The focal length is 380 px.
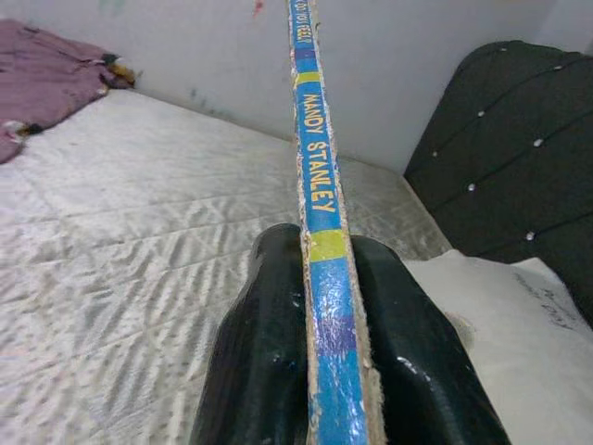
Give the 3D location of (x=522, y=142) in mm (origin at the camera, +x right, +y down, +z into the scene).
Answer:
(556, -200, 937)

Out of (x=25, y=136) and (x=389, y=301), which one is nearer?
(x=389, y=301)

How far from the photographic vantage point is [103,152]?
90.5 centimetres

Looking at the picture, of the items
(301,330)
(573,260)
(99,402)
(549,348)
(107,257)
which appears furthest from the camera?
(573,260)

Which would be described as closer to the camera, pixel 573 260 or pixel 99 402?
pixel 99 402

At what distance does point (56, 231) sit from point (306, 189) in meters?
0.690

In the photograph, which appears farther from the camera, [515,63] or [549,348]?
[515,63]

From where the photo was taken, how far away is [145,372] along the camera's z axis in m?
0.481

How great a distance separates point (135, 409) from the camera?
43.9 cm

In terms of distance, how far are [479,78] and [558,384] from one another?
97.8cm

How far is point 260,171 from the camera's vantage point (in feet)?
3.641

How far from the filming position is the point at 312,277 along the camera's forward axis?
67 mm

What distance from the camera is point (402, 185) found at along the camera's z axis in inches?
54.46

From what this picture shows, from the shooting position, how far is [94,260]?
2.003 feet

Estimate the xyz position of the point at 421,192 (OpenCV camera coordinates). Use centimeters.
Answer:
(42.9, -10.6, 132.8)

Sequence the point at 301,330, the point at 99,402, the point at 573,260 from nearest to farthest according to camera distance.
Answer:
1. the point at 301,330
2. the point at 99,402
3. the point at 573,260

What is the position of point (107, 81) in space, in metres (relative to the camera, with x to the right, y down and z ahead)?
(-0.625, -0.463, 1.233)

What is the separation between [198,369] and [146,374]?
0.216 ft

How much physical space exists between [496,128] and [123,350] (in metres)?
1.036

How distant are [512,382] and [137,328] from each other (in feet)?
1.675

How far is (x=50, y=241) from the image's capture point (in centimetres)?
61.4

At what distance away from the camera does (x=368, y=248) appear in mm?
81

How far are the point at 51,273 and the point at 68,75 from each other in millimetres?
856
